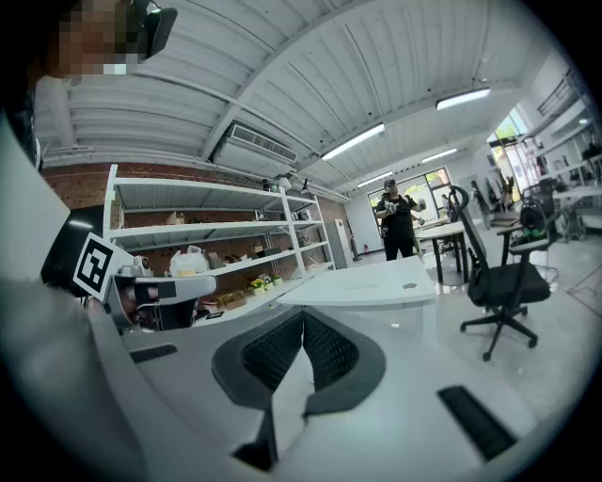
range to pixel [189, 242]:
147cm
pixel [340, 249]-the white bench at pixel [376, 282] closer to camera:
The white bench at pixel [376, 282]
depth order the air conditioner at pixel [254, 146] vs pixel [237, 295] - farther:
The air conditioner at pixel [254, 146]
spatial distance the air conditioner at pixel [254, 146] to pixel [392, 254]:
278cm
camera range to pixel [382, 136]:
251cm
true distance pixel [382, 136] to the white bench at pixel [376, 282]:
337cm
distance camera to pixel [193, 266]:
100cm
